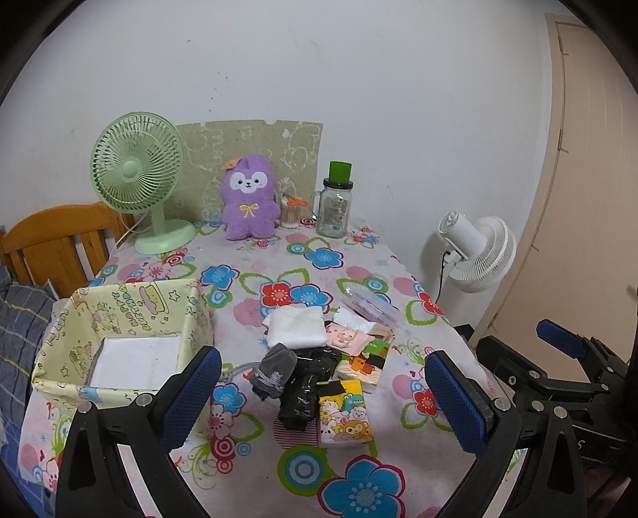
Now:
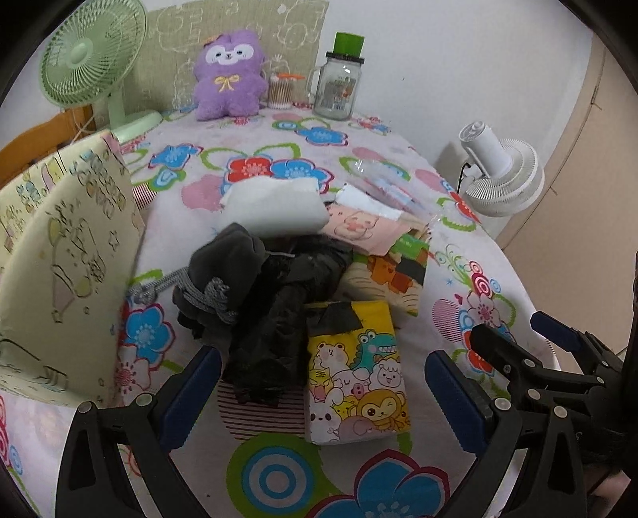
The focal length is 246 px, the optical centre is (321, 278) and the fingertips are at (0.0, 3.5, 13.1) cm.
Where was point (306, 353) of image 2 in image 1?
[318, 404]
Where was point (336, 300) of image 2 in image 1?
[333, 380]
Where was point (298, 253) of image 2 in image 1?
[313, 358]
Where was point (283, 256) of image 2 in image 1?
[306, 360]
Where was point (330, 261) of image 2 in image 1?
[329, 361]
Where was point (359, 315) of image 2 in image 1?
[344, 386]
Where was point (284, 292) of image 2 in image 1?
[307, 377]
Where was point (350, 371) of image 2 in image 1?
[339, 412]
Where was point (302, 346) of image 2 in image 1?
[316, 401]
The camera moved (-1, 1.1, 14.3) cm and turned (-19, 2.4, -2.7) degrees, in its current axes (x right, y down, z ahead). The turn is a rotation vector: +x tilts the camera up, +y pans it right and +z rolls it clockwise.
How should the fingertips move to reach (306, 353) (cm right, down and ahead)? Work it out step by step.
Same point in image 1: (318, 404)
Lens distortion: too large to triangulate
Depth ~ 11.7 cm
Right of the camera = (x - centre x) * depth / focal length = (306 - 321) * 11.7 / 246 = -0.7 cm
Down from the camera = (y - centre y) * depth / focal length = (353 - 278) * 11.7 / 246 = 3.6 cm
From the fingertips = (right, down, depth) - fingertips = (-0.7, 3.6, 11.7) - (0.0, 3.5, 13.1) = (-0.7, 0.1, -1.4) cm
Is that point where the fingertips would close? yes
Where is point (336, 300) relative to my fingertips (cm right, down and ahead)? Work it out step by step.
Same point in image 1: (333, 380)
Lens distortion: too large to triangulate
Depth ~ 14.0 cm
Right of the camera = (x - centre x) * depth / focal length = (336 - 321) * 14.0 / 246 = 0.9 cm
Down from the camera = (y - centre y) * depth / focal length = (300 - 278) * 14.0 / 246 = 1.3 cm
From the fingertips = (right, down, depth) - fingertips = (0.9, 1.3, 14.0) - (0.0, 3.5, 13.1) = (0.9, -2.2, 0.9) cm
Is that point where the fingertips would close? no
